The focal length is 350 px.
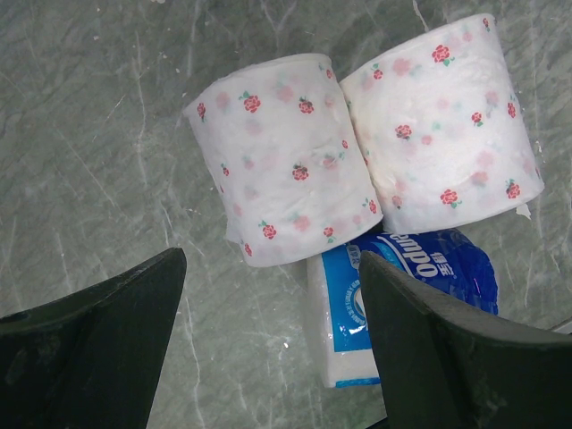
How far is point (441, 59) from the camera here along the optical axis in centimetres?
19.7

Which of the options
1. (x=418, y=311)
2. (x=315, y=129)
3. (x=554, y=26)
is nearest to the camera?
(x=418, y=311)

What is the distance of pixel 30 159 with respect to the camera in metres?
0.309

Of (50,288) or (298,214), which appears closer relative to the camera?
(298,214)

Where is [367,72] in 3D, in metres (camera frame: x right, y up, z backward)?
(0.051, 0.089, -0.216)

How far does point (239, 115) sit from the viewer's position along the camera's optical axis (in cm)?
19.9

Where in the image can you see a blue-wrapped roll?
[420,277]

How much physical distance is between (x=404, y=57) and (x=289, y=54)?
124 mm

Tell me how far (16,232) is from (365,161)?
1.034ft

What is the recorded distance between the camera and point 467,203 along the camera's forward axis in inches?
8.17

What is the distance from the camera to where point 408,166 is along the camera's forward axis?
0.217m

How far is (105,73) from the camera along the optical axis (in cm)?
30.0

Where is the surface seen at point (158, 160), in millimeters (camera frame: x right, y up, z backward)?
(-112, 50, -308)

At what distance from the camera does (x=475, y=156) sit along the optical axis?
20.3 centimetres

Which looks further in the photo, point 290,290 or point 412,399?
point 290,290

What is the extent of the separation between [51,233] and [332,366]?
0.899 ft

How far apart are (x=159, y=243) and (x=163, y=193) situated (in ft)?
0.150

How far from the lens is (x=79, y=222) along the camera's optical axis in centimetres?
31.5
